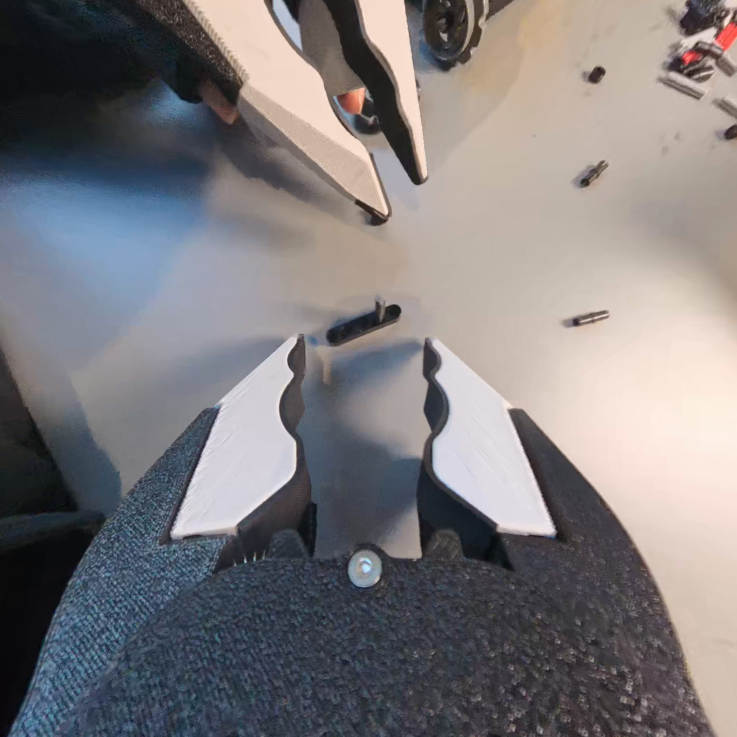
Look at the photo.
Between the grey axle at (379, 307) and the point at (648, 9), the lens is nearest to the grey axle at (379, 307).
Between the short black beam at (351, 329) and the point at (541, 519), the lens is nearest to the point at (541, 519).
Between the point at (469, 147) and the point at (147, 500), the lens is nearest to the point at (147, 500).
